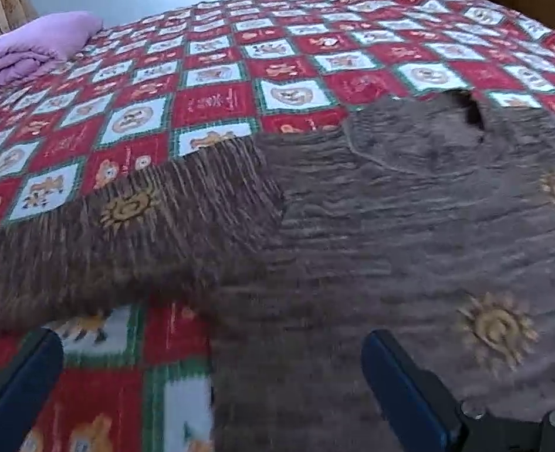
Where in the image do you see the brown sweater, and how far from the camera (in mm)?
[424,240], 224 mm

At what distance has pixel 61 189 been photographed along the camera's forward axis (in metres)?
0.319

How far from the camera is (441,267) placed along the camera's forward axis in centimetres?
20.7

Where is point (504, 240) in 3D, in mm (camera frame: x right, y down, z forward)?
(159, 10, 213)

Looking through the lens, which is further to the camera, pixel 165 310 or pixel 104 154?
pixel 104 154

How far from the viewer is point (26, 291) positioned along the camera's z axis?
21.4 centimetres

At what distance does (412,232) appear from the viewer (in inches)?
9.00

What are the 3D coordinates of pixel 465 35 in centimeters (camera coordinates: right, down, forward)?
(38.0, -35.5, 55.2)

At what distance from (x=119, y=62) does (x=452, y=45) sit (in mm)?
624

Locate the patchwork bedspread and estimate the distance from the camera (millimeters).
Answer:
[219, 104], 392 millimeters

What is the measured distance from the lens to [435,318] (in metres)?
0.183

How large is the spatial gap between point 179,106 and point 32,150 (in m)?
0.213

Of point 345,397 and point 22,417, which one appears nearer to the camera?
point 22,417

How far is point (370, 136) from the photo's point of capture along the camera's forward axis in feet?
1.026

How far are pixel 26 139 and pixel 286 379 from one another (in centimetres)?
48.5

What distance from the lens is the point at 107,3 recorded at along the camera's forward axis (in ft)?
5.097

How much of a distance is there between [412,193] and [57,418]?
0.904 feet

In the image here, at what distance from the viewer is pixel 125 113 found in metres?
0.399

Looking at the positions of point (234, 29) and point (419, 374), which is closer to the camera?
point (419, 374)
